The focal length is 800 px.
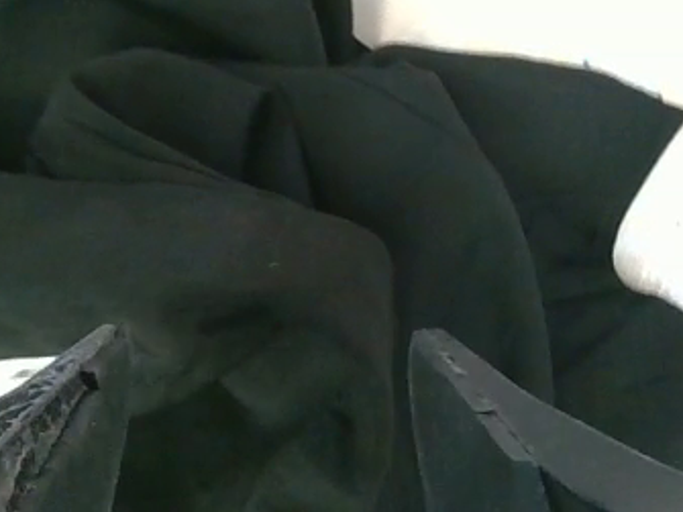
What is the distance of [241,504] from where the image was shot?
21.9 cm

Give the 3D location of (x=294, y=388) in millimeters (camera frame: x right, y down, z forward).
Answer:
(-13, 35, 211)

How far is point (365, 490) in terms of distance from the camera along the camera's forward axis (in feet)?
0.65

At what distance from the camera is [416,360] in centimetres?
14.0

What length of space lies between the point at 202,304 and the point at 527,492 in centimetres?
11.5

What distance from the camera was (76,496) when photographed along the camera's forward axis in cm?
10.7

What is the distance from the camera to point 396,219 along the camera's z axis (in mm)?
249

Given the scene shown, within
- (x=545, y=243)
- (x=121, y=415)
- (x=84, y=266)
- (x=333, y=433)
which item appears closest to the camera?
(x=121, y=415)

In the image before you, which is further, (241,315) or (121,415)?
(241,315)

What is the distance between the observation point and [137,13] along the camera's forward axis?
0.811ft

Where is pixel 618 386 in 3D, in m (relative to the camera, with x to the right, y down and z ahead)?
(0.086, 0.040, 0.254)

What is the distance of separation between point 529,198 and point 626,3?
82mm

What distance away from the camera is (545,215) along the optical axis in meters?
0.27

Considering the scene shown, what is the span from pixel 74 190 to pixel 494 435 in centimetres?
13.1

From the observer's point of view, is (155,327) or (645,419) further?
(645,419)

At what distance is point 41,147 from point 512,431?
6.65 inches

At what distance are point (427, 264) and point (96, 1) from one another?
0.13 meters

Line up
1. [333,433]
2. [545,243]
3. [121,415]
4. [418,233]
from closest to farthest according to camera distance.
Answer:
[121,415] → [333,433] → [418,233] → [545,243]

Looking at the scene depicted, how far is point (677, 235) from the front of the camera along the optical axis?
0.947ft

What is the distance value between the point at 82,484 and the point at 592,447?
6.8 cm

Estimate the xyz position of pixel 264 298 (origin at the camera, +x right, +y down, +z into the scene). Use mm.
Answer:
(-18, 10, 187)

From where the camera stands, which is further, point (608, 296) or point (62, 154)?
point (608, 296)

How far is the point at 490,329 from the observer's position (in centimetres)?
24.4
